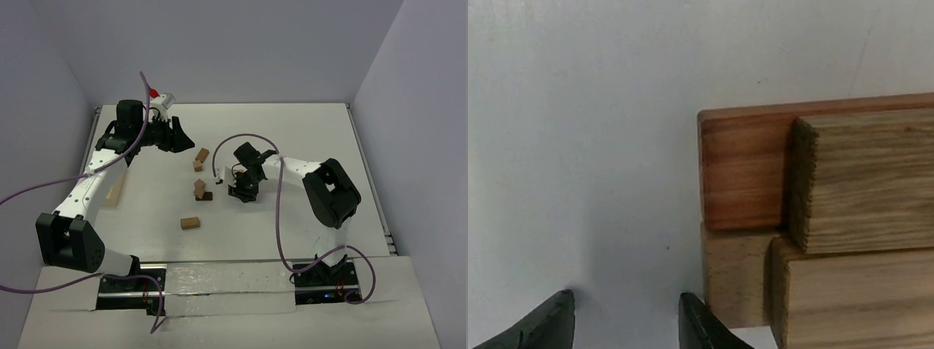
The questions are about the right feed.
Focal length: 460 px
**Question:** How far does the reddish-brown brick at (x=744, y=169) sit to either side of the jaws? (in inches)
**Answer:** I'd say 1.2 inches to the right.

